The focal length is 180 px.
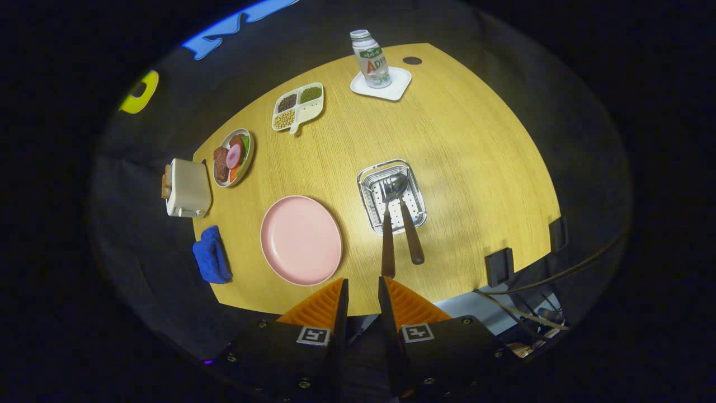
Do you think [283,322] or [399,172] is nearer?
[283,322]

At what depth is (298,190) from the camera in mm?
370

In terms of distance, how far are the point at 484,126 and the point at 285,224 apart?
19.78 inches

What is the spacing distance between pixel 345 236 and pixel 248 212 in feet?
0.919

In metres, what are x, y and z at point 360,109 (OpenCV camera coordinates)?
(-0.006, -0.249, 0.360)

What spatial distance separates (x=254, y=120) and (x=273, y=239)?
0.444 metres

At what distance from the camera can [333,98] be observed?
1.253ft

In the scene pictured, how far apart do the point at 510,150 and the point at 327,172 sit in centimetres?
40.4

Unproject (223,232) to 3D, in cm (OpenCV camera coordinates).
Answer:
(-43.3, 9.9, 42.6)

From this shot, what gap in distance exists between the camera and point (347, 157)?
1.162 feet

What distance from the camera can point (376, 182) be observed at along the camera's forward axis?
1.037ft

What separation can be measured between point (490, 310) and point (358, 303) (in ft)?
3.650

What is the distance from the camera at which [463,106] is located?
0.303 metres

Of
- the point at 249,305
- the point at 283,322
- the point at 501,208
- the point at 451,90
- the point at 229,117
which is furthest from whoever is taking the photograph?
the point at 229,117

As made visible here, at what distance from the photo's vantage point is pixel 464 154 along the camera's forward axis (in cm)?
29.6

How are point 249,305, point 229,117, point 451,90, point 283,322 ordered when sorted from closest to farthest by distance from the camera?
1. point 283,322
2. point 451,90
3. point 249,305
4. point 229,117

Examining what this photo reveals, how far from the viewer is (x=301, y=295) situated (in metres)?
0.338

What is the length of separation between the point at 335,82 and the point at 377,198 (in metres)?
0.402

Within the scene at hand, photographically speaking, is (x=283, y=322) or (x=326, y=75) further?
(x=326, y=75)

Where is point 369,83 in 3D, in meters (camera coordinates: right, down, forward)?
(0.015, -0.335, 0.336)

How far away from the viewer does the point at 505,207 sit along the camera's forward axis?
26.0cm

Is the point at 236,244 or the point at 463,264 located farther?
the point at 236,244

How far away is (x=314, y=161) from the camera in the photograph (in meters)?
0.371
